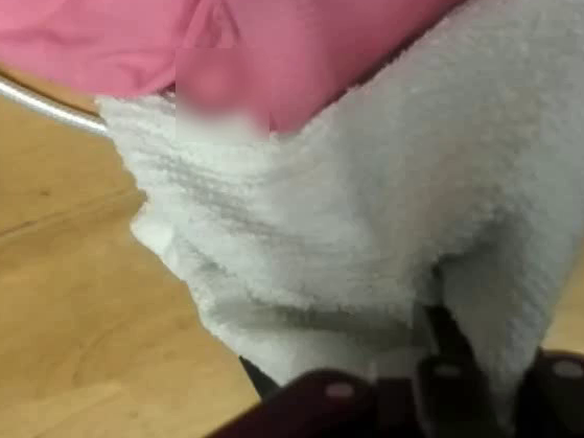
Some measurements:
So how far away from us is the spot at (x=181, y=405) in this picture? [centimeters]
33.8 cm
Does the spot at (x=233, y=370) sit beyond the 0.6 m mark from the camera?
No
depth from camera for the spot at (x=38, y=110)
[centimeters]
27.8 cm
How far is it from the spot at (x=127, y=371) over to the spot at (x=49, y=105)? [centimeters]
12.2 cm
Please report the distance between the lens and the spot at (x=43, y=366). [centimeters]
33.8 cm
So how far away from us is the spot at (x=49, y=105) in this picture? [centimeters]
27.6 cm
